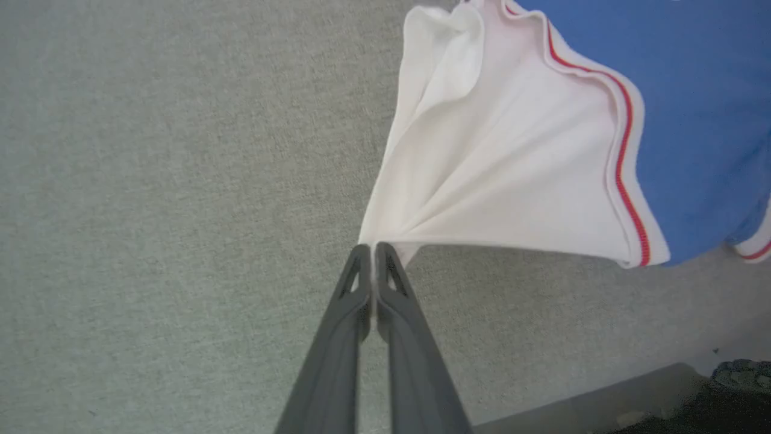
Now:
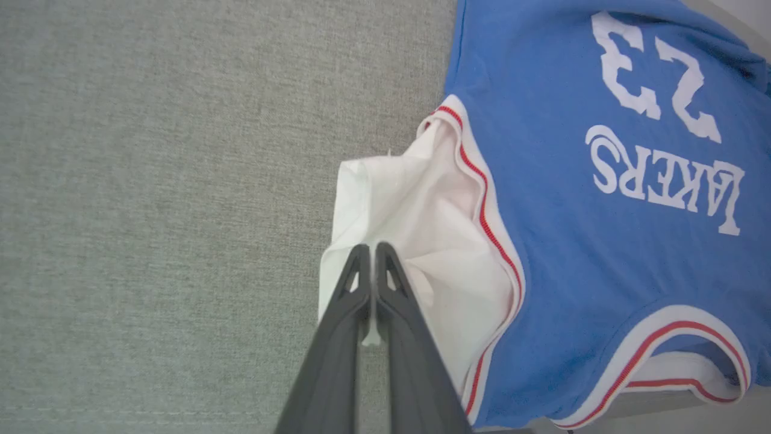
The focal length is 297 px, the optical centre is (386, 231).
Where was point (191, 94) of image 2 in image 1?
[314, 157]
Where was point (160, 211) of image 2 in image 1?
[329, 264]
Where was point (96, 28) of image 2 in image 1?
[216, 130]
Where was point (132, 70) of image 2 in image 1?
[260, 155]
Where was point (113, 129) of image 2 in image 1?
[267, 210]
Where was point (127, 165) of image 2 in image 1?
[290, 235]
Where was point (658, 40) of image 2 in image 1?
out of view
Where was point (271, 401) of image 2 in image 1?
[470, 396]
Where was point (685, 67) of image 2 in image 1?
out of view
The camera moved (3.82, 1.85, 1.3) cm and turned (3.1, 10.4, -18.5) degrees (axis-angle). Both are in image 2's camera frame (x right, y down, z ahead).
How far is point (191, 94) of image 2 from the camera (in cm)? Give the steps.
In image 1: (314, 157)
Lens distortion: small
Without the rotation = (314, 157) rotated by (-3.1, -10.4, 18.5) degrees = (283, 142)
Parallax in x = 283 - 191 = 92 px
Pixels from centre = 283 - 386 = -103 px
Depth = (focal length × move right - pixels from centre × move ahead) / parallax = (297 × 3.82 - (-103) × 1.3) / 92 = (1134.54 - (-133.9)) / 92 = 1268.44 / 92 = 13.8 cm
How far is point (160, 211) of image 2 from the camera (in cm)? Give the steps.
In image 1: (329, 264)
Lens distortion: small
Without the rotation = (329, 264) rotated by (-3.1, -10.4, 18.5) degrees = (260, 252)
Parallax in x = 260 - 160 = 100 px
Pixels from centre = 260 - 386 = -126 px
Depth = (focal length × move right - pixels from centre × move ahead) / parallax = (297 × 3.82 - (-126) × 1.3) / 100 = (1134.54 - (-163.8)) / 100 = 1298.34 / 100 = 13.0 cm
